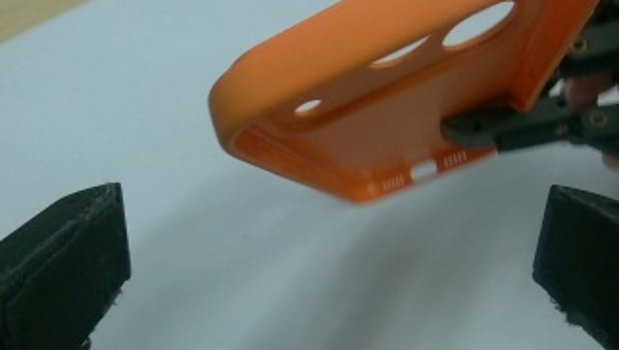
The spot at pixel x=185, y=14 further away than the spot at pixel x=200, y=212? -> Yep.
The spot at pixel x=562, y=154 further away than the spot at pixel x=4, y=133? -> Yep.
The spot at pixel x=108, y=275 further away than the spot at pixel x=462, y=256? -> Nope.
Distance between the spot at pixel x=562, y=154 and the spot at pixel x=152, y=249 please
Use a full sentence. -> Measured point to point, the spot at pixel x=562, y=154 and the spot at pixel x=152, y=249 are 26.6 centimetres apart.
What distance separates the spot at pixel x=152, y=249 from the camera? Use a full sentence. -> The depth of the spot at pixel x=152, y=249 is 21.3 centimetres.
How far is the spot at pixel x=4, y=133 away from the spot at pixel x=200, y=212? Reply in plain English. -> Straight-line distance, the spot at pixel x=4, y=133 to the spot at pixel x=200, y=212: 13.7 centimetres.
